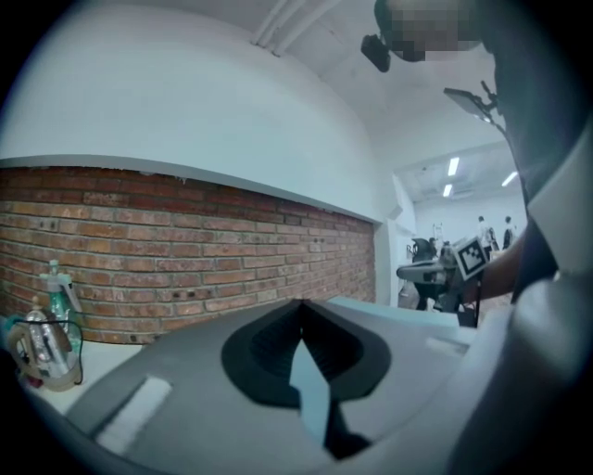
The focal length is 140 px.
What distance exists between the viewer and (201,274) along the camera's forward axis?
48.5cm

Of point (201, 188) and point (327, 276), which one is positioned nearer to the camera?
point (201, 188)

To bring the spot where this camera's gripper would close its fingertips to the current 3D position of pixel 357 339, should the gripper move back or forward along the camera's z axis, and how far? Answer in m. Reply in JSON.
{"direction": "back", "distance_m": 0.054}

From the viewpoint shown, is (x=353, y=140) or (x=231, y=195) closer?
(x=231, y=195)

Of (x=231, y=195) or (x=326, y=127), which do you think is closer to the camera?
(x=231, y=195)

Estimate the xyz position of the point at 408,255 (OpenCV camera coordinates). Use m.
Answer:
(3.233, 0.623, 3.441)

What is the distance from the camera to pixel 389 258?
148.2cm

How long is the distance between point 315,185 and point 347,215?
0.610 metres

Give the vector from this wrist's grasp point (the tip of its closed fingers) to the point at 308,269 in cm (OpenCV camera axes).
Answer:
(6.4, 16.5, 74.2)

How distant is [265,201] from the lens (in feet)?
2.324

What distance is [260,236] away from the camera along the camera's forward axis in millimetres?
674

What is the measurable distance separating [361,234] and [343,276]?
539 mm

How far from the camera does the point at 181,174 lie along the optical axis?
1.344 ft

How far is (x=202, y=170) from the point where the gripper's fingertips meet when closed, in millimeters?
521

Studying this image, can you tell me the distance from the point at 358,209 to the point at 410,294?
2.696 metres

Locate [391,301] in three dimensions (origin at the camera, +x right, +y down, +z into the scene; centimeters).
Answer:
(115.0, 81.1, 142.5)

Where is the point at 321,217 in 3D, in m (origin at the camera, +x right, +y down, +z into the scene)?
(0.182, -0.118, 0.991)

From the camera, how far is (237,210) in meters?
0.610

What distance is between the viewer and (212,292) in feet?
1.648

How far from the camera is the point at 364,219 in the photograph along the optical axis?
1302 millimetres

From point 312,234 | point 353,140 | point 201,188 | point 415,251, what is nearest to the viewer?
point 201,188

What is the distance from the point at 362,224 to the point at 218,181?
1.390 m

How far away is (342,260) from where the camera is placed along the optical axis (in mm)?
1111

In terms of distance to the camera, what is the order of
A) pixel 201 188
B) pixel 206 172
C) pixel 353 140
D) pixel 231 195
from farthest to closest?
pixel 353 140, pixel 231 195, pixel 201 188, pixel 206 172

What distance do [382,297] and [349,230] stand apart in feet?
3.353

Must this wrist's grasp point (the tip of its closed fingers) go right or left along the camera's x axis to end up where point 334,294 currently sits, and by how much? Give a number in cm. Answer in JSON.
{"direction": "right", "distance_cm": 27.6}

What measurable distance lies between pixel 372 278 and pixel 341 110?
1.953m
